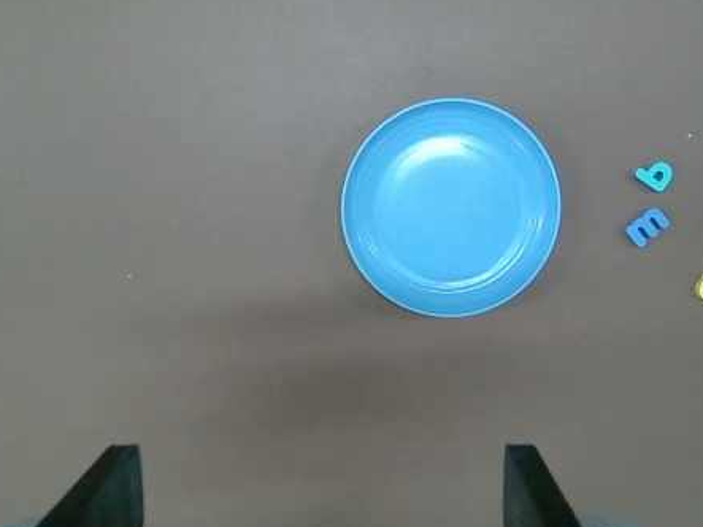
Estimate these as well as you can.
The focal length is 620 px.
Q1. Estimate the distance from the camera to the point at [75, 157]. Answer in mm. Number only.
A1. 568

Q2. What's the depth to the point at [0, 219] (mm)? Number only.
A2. 580

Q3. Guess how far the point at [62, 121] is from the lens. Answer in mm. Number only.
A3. 563

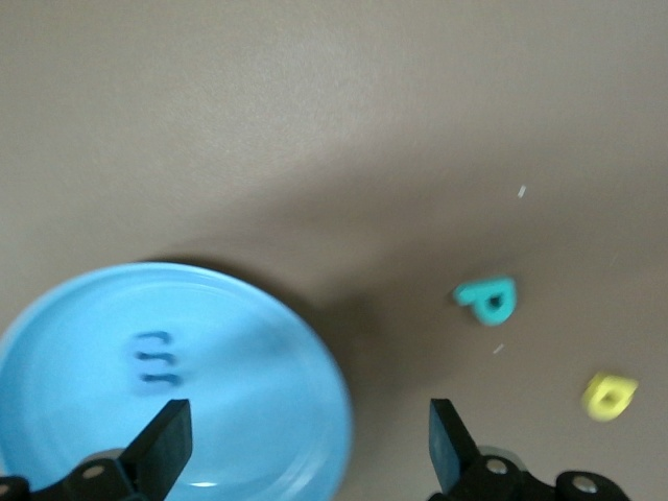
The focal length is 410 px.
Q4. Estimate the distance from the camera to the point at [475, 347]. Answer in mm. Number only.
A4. 248

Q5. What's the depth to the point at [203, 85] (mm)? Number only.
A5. 207

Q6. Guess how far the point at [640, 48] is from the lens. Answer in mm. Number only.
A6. 212

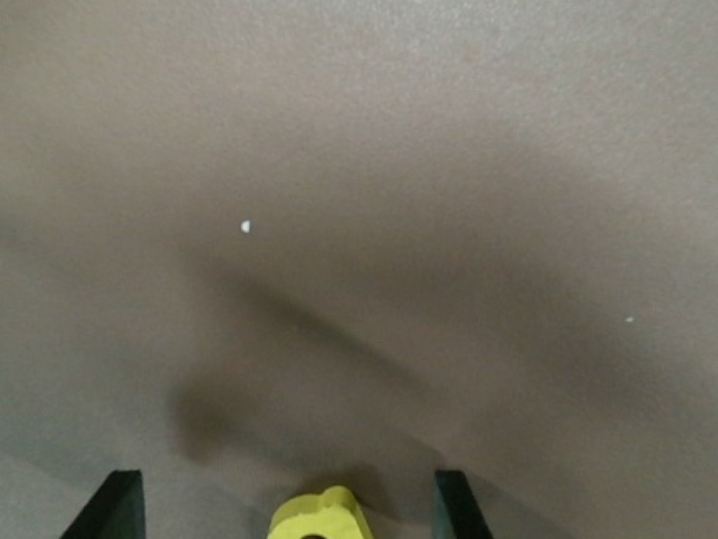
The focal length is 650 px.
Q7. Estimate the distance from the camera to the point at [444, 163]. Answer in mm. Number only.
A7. 136

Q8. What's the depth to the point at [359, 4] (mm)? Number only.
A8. 128

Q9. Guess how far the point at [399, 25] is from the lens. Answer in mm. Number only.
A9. 129

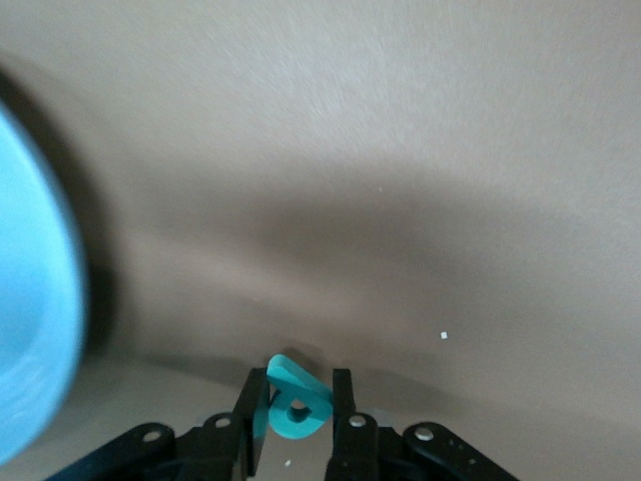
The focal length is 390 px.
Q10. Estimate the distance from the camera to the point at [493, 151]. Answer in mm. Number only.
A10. 144

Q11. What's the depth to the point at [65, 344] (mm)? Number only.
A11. 143

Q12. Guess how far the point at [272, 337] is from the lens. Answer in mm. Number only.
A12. 168

